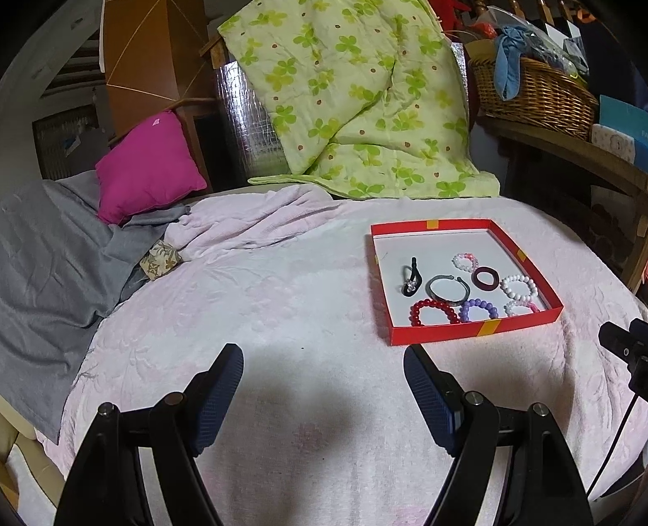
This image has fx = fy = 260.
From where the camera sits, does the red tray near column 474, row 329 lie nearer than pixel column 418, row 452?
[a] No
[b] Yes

a

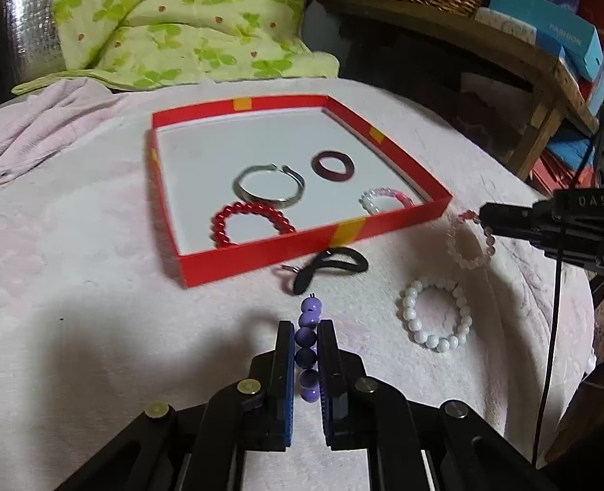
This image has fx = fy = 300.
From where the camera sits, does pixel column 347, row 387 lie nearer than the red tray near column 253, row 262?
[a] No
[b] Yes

b

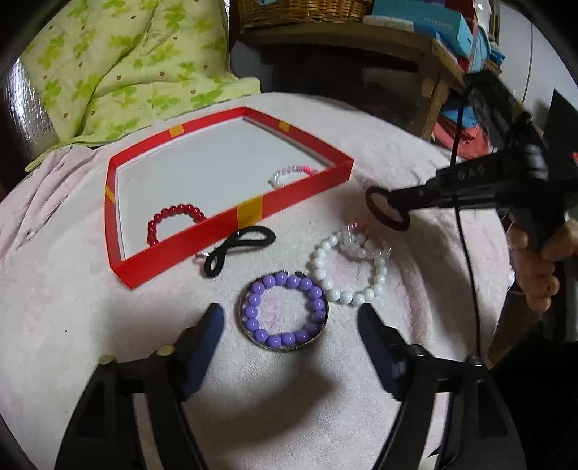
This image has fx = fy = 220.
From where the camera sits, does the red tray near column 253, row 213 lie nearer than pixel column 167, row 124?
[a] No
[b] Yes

b

